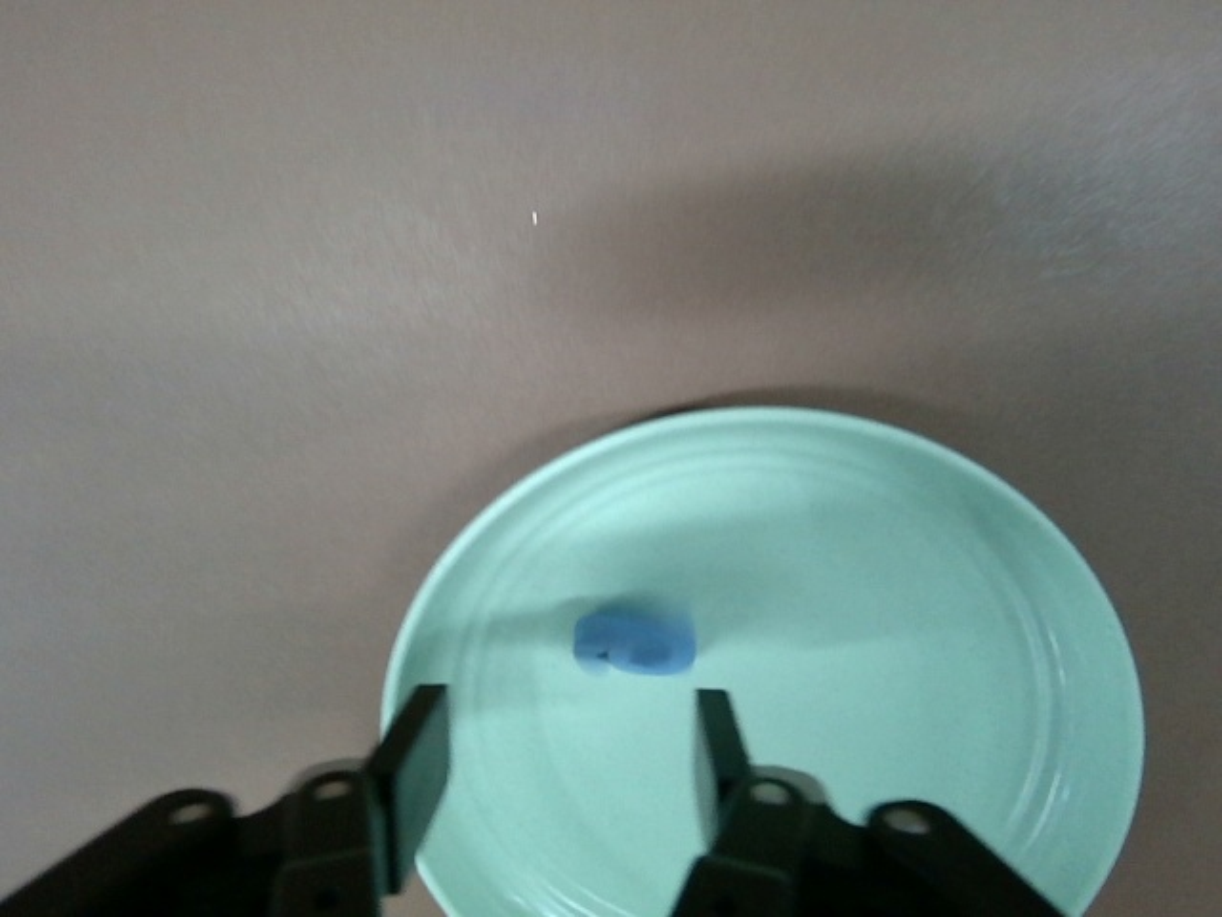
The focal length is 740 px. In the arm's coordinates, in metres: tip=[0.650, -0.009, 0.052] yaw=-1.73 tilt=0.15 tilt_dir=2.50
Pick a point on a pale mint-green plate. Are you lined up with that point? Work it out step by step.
Pale mint-green plate: pixel (905, 631)
Spot straight below the gripper: (591, 653)
Error right in the image ≈ 0.087 m
Error up in the image ≈ 0.005 m
Image right, in the arm's axes = (cos(yaw), sin(yaw)) = (cos(-1.73), sin(-1.73)) = (-0.159, -0.987)
Image up, in the arm's axes = (-sin(yaw), cos(yaw)) = (0.987, -0.159)
Move = error right × image right + error up × image up = 0.087 × (-0.159, -0.987) + 0.005 × (0.987, -0.159) = (-0.009, -0.087) m
New position = tip + move = (0.650, -0.009) + (-0.009, -0.087) = (0.641, -0.096) m
Length of the move = √((-0.009)² + (-0.087)²) = 0.087 m
Lined up (within 0.02 m)? 0.087 ≥ 0.02, so no
